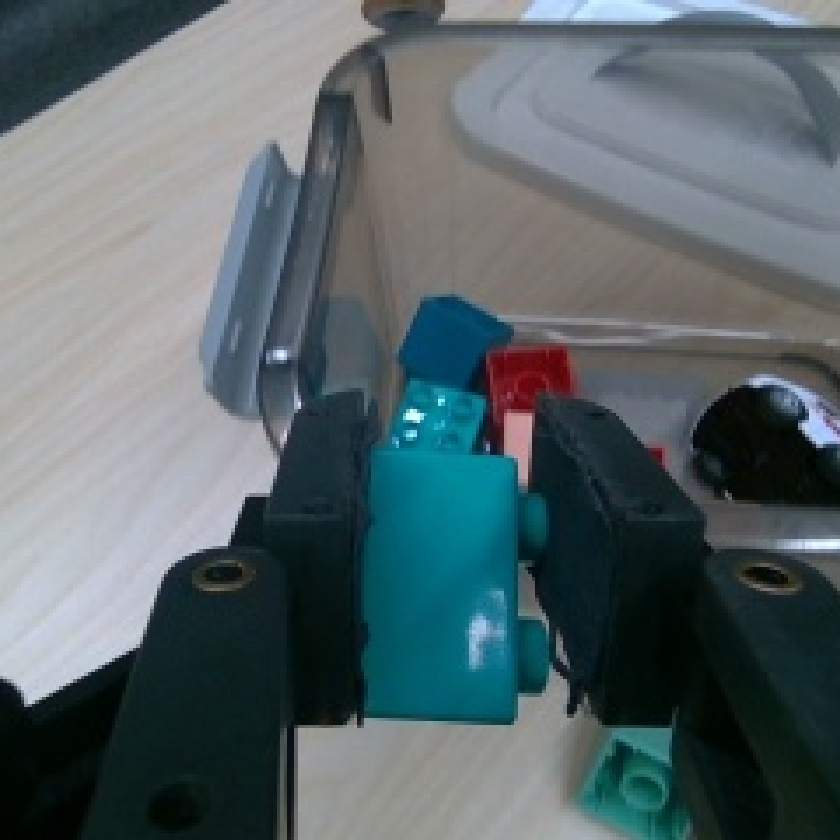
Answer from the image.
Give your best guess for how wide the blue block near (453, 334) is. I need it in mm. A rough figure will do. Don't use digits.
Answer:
thirty millimetres
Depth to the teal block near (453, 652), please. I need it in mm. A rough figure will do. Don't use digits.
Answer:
ninety millimetres
